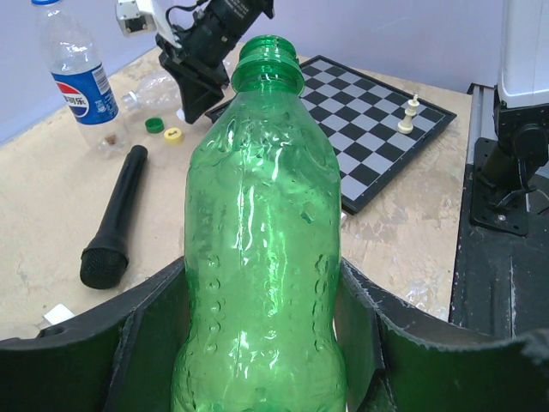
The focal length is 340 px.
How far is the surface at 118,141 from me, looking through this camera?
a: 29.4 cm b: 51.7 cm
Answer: b
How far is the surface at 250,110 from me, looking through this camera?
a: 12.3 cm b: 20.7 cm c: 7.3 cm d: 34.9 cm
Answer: a
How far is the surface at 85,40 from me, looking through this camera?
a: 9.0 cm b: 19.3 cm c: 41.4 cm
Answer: c
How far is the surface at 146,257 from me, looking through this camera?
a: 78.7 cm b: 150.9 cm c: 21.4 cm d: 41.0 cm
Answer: d
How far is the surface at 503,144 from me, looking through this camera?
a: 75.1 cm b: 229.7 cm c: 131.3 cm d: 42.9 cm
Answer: d
